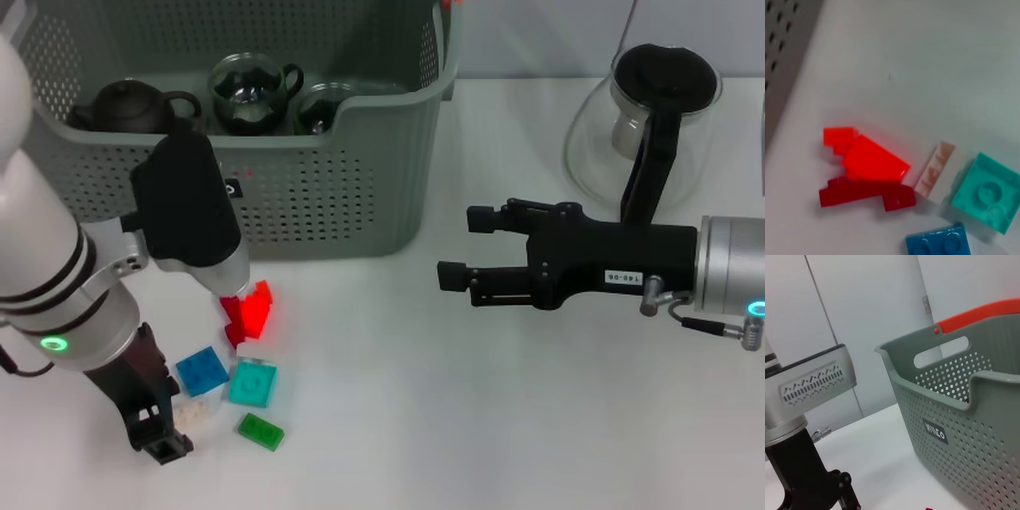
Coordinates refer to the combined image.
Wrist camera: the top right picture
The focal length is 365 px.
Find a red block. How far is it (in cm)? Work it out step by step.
Pixel: (864, 160)
Edges: (847, 151), (895, 181)
Apparent span = √((895 − 847)² + (181 − 151)²) = 57 px
True span ≈ 2.9 cm
Depth = focal length × true span ÷ apparent span = 365 × 2.9 ÷ 57 = 18.6 cm
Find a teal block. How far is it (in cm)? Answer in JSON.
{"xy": [990, 192], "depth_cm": 19.3}
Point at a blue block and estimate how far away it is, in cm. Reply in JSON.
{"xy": [940, 254], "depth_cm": 18.7}
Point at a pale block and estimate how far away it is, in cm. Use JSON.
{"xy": [935, 170], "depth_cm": 19.6}
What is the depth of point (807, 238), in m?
0.198
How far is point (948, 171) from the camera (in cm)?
19.2
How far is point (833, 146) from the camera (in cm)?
19.5
